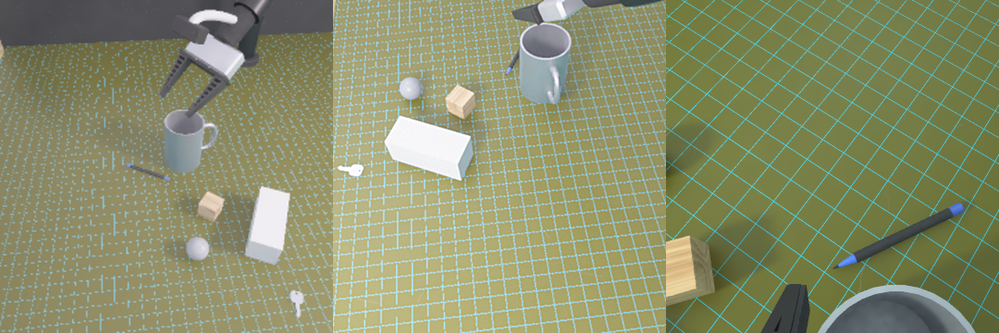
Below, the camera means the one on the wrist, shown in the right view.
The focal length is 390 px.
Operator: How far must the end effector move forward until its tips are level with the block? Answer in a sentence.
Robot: Projected onto the approach axis, the distance from the fingertips to the block comes to 0.094m.
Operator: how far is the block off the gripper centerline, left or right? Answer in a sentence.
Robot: The lateral offset of the block from the gripper fingertips is 0.141m left.
